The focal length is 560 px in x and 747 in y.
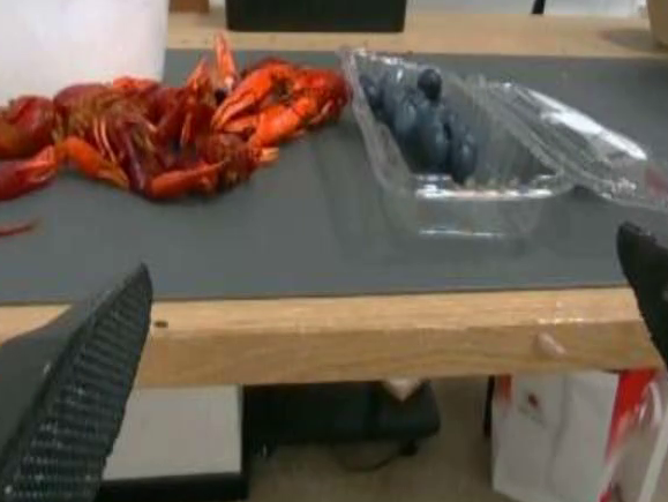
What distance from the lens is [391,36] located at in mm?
698

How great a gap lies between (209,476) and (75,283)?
3.128ft

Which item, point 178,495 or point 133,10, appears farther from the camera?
point 178,495

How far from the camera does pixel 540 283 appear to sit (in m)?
0.274

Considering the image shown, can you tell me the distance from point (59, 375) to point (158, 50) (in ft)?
1.346

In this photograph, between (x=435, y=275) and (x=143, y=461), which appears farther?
(x=143, y=461)

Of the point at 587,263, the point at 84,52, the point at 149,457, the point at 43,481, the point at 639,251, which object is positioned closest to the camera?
the point at 43,481

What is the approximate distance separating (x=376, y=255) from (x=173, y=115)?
15.8 centimetres

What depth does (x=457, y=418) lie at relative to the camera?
4.467 feet

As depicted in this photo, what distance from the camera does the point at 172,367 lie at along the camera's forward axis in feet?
0.797

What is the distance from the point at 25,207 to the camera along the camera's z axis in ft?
1.025

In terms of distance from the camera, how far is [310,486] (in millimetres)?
1198

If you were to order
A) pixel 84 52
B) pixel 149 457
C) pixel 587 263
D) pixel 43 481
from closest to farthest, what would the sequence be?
pixel 43 481, pixel 587 263, pixel 84 52, pixel 149 457

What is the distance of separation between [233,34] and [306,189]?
15.24 inches

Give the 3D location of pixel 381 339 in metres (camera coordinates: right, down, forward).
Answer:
(0.021, 0.029, 0.248)

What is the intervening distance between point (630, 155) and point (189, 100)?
0.274 m

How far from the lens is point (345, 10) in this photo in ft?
2.293

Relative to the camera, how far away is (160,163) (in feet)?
1.135

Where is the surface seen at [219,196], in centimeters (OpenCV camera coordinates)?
(-6.7, -2.4, 33.1)

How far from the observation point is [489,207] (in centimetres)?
28.5

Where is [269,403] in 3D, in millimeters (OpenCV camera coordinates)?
(-142, 250, 1254)

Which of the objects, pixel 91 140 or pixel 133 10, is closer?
pixel 91 140

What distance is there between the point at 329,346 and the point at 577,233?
0.159 metres
